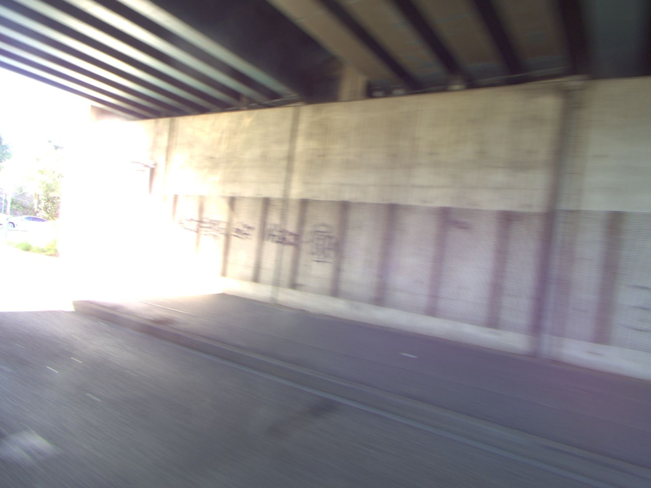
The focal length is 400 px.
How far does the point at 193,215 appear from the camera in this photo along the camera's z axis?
35.5ft

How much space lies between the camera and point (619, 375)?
6350 mm

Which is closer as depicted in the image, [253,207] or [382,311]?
[382,311]

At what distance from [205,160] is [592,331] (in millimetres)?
9231

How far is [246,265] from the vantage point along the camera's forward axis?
32.3 feet

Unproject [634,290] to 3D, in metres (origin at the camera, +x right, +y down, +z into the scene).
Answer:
(4.72, 0.68, 6.41)

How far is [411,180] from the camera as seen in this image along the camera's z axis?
319 inches

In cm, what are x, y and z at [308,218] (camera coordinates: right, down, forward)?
(-39, -56, 911)

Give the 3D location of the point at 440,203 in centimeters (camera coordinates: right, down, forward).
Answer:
(218, -73, 779)

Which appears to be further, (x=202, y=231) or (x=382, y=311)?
(x=202, y=231)

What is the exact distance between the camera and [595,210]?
6.69 m

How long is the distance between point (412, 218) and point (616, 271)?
3.32 m

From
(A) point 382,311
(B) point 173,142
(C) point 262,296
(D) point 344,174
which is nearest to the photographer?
(A) point 382,311

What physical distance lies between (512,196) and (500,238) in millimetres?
716

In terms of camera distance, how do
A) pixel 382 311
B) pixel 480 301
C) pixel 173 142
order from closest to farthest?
pixel 480 301, pixel 382 311, pixel 173 142

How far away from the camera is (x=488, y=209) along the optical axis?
7410mm

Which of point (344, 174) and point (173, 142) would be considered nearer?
point (344, 174)

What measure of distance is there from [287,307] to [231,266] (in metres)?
1.96

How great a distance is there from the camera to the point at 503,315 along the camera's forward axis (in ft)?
23.5

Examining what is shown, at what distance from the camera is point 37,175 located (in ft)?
147

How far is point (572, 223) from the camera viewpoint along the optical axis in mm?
6822

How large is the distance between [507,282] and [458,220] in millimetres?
1361

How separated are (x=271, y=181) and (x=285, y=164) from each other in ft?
1.74
